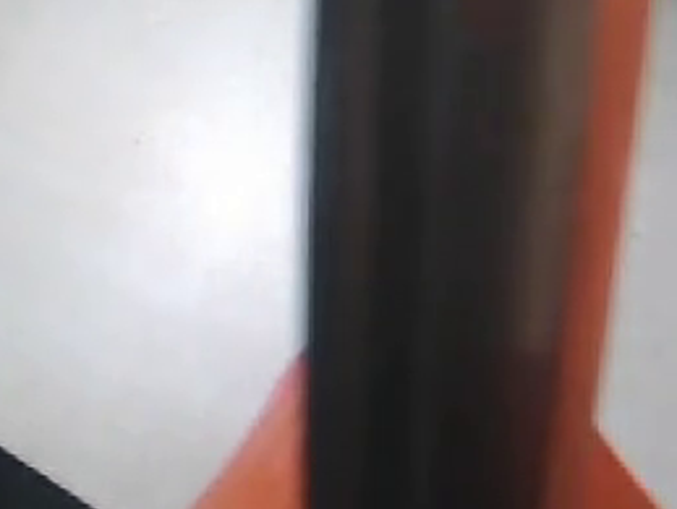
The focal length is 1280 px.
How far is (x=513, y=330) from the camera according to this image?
6.3 cm

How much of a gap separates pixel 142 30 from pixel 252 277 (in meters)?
0.156

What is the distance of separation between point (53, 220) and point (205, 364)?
0.119 metres

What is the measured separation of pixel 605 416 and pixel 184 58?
0.263m

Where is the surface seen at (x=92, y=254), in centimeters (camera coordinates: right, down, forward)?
(-10.3, -0.1, 55.8)

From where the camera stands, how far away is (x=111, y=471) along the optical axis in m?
0.509

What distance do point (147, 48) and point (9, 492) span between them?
0.651ft

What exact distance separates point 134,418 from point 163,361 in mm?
24

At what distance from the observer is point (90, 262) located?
55.6 cm

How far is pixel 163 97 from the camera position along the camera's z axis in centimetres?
57.3

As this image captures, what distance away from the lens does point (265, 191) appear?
1.706 feet

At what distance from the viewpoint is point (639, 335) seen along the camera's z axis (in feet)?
1.359

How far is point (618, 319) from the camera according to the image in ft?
1.377

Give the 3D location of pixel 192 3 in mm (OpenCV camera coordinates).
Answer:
(-67, -115, 587)

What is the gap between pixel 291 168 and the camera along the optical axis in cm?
51.7

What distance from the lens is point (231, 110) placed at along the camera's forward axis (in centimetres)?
54.7

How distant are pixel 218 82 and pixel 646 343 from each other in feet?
0.767

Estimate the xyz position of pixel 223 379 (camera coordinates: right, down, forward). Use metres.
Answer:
(-0.043, 0.046, 0.496)
